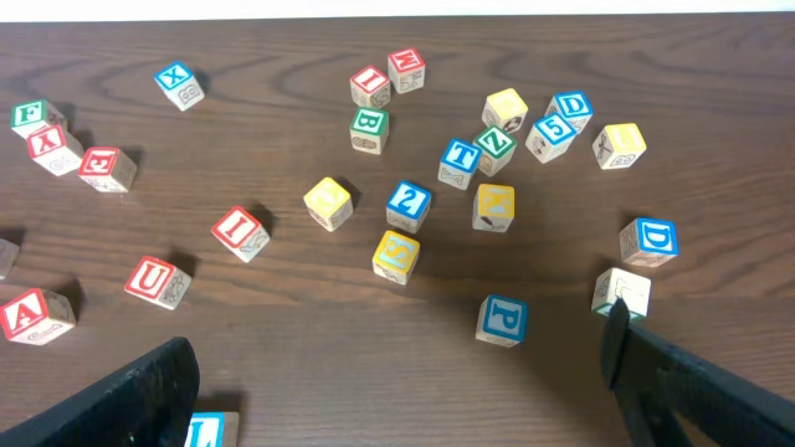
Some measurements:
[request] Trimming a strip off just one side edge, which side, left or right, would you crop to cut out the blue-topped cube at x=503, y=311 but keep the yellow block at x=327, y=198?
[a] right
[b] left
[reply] a
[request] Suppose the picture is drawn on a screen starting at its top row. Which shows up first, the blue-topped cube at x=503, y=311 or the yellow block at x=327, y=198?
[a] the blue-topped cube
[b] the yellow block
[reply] b
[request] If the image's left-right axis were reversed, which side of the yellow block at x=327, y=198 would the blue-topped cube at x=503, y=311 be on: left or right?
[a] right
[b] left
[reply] b
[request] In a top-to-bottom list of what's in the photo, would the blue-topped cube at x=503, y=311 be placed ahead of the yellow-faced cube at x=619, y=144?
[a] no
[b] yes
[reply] a
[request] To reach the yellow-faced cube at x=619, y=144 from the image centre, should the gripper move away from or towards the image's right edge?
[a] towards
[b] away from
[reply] a
